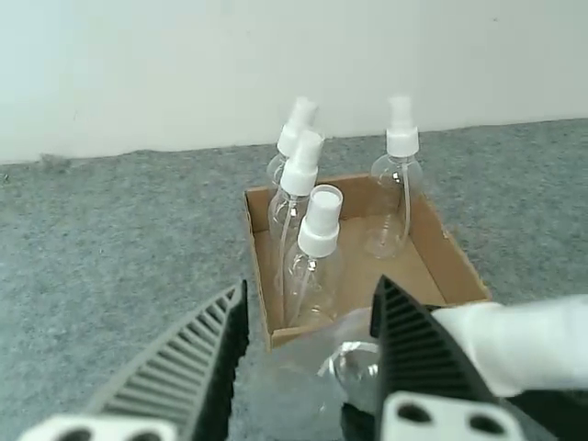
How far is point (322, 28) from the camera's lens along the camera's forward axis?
49.1cm

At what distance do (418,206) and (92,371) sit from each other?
0.350 meters

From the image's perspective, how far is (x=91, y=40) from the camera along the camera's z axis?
1.508 ft

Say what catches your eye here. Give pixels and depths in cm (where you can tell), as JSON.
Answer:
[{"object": "plain white wall", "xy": [185, 64], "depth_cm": 49.9}, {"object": "small dark fleck", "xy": [6, 175]}]

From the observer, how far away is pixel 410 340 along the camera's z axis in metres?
0.094

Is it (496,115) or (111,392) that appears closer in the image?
(111,392)

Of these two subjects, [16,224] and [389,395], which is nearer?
[389,395]

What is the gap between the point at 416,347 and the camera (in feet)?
0.298

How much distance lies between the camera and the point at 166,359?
0.301ft

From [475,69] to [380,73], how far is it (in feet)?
0.435

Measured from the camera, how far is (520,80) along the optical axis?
585mm

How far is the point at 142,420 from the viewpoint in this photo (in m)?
0.076

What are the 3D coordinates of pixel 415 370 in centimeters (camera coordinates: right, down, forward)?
(2.5, 3.0, 8.4)

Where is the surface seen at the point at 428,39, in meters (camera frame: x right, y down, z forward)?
(0.170, -0.230, 0.521)

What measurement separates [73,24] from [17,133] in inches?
6.93

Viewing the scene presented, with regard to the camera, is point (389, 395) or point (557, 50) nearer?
point (389, 395)

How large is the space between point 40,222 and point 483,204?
1.679ft

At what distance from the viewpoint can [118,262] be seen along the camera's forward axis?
423mm
